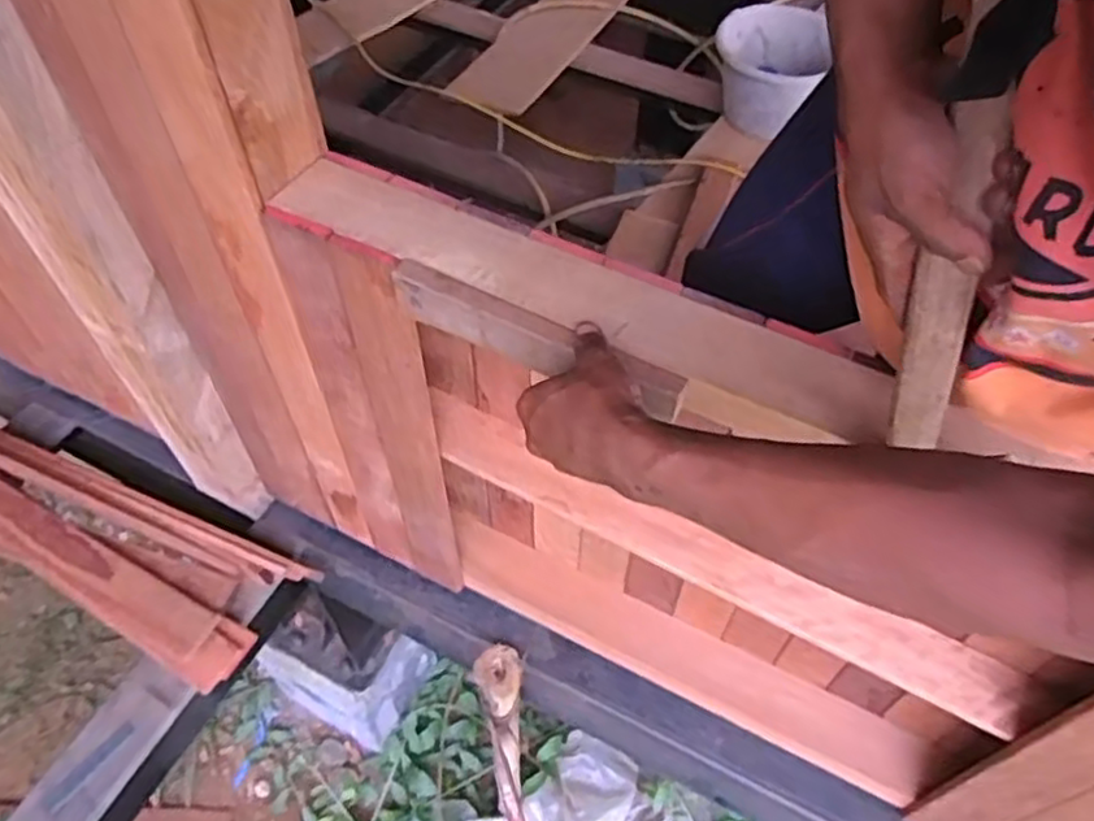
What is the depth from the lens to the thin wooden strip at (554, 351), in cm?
60.4
